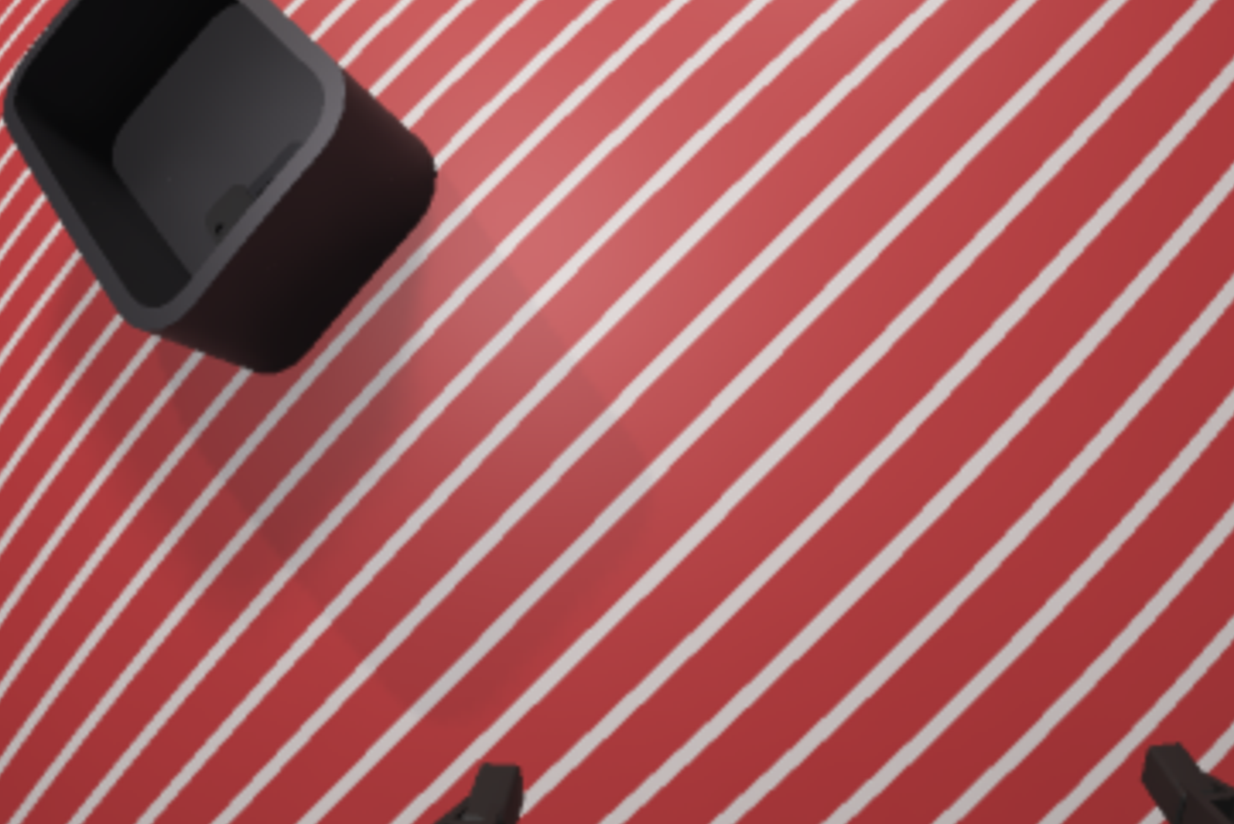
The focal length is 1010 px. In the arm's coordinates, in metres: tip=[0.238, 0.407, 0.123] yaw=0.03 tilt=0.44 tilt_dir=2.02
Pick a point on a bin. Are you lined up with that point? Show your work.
Bin: at (203, 124)
Spot straight below the gripper: (871, 702)
Offset right in the picture ≈ -0.229 m
Offset up in the picture ≈ 0.186 m
Picture right, in the arm's axes = (cos(yaw), sin(yaw)) = (cos(0.03), sin(0.03)) = (1.000, 0.030)
Picture up, in the arm's axes = (-sin(yaw), cos(yaw)) = (-0.030, 1.000)
Move = offset right * picture right + offset up * picture up = -0.229 * (1.000, 0.030) + 0.186 * (-0.030, 1.000) = (-0.235, 0.179) m
Goal = tip + move = (0.238, 0.407) + (-0.235, 0.179) = (0.003, 0.586) m
Distance to move = sqrt((-0.235)^2 + 0.179^2) = 0.295 m
Lined up (within 0.02 m)? 0.295 >= 0.02, so no
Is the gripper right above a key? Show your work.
Key: at (244, 196)
Spot straight below the gripper: (871, 702)
Offset right in the picture ≈ -0.200 m
Offset up in the picture ≈ 0.153 m
Picture right, in the arm's axes = (cos(yaw), sin(yaw)) = (cos(0.03), sin(0.03)) = (1.000, 0.030)
Picture up, in the arm's axes = (-sin(yaw), cos(yaw)) = (-0.030, 1.000)
Move = offset right * picture right + offset up * picture up = -0.200 * (1.000, 0.030) + 0.153 * (-0.030, 1.000) = (-0.205, 0.147) m
Goal = tip + move = (0.238, 0.407) + (-0.205, 0.147) = (0.033, 0.554) m
Distance to move = sqrt((-0.205)^2 + 0.147^2) = 0.252 m
Lined up (within 0.02 m)? 0.252 >= 0.02, so no
